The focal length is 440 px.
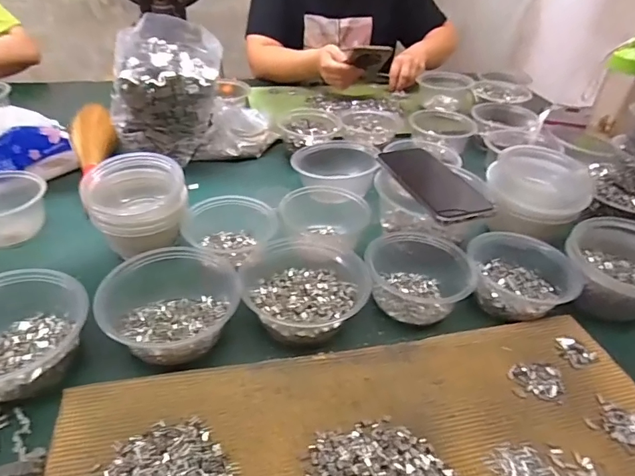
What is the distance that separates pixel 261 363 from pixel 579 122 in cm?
70.5

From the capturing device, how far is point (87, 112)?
757 mm

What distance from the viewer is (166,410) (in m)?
0.37

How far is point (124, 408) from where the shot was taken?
14.60 inches

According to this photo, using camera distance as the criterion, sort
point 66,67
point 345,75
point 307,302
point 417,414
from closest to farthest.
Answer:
1. point 417,414
2. point 307,302
3. point 345,75
4. point 66,67

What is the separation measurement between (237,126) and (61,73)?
1378 millimetres

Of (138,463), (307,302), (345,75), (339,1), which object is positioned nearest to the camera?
(138,463)

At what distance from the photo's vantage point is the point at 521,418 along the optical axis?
403 mm

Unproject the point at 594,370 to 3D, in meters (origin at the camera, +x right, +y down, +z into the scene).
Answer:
(0.268, 0.130, 0.450)

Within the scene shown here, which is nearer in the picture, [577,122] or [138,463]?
[138,463]

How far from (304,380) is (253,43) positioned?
89.9cm

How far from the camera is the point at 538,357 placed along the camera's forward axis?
1.510ft

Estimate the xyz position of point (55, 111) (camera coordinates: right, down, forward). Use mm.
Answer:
(-675, -325, 1071)

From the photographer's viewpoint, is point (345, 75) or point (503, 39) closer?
point (345, 75)

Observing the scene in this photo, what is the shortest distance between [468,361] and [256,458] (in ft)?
0.74

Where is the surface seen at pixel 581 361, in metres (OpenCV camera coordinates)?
(0.260, 0.123, 0.459)

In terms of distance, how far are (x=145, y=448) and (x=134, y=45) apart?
0.58 meters

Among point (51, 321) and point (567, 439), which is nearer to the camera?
point (567, 439)

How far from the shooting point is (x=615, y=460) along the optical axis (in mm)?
379

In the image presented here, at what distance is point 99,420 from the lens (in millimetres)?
360

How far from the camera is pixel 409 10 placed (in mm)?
1161

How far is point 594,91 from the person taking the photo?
821 millimetres

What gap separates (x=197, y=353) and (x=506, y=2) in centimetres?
135.0
